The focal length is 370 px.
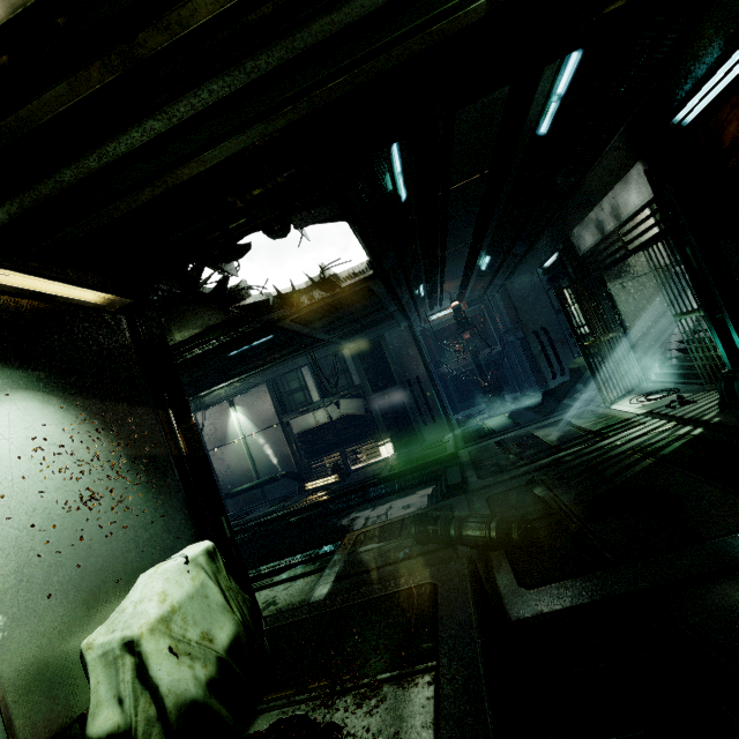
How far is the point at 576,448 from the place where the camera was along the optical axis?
6648 millimetres

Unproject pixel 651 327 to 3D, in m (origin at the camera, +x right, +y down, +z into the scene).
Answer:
(7.12, -1.06, 9.31)

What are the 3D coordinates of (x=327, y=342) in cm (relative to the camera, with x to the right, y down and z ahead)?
(-130, -83, 1136)

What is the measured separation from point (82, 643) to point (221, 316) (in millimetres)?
4770

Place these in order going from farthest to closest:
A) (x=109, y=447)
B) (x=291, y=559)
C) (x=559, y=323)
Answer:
(x=559, y=323), (x=291, y=559), (x=109, y=447)

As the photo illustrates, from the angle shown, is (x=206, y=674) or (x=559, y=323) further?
(x=559, y=323)

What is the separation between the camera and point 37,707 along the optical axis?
1.92 m

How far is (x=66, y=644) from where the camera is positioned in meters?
2.14

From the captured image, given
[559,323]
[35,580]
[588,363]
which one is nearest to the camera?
[35,580]

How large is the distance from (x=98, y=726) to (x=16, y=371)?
6.93ft

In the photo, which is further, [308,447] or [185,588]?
[308,447]

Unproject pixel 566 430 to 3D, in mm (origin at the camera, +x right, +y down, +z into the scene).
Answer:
(4267, 1314, 8008)

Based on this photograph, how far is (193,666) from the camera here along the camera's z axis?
1.96 meters

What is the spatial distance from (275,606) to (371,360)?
31.1 ft

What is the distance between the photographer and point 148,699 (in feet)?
6.03

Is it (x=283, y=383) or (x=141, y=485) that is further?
(x=283, y=383)

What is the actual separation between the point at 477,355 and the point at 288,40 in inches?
572

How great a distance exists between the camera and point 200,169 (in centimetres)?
220

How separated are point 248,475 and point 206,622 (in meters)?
13.5

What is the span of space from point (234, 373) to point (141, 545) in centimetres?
875

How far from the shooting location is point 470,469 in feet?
25.9

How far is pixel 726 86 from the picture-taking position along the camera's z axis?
173 inches

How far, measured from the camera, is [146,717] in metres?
1.80
